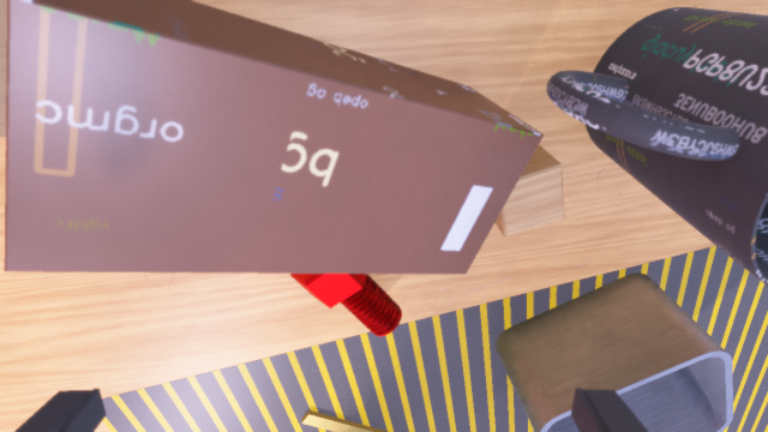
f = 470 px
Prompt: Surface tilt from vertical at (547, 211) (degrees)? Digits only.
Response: 90

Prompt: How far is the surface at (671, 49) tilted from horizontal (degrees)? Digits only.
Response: 87

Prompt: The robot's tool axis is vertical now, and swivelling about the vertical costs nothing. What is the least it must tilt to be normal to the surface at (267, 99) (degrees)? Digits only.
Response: 17

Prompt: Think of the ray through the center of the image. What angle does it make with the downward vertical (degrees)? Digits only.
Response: 32

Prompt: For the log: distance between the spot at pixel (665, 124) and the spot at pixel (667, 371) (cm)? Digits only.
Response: 15.4

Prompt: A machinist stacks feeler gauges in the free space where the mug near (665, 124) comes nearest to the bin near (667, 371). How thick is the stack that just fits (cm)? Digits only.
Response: 7.4

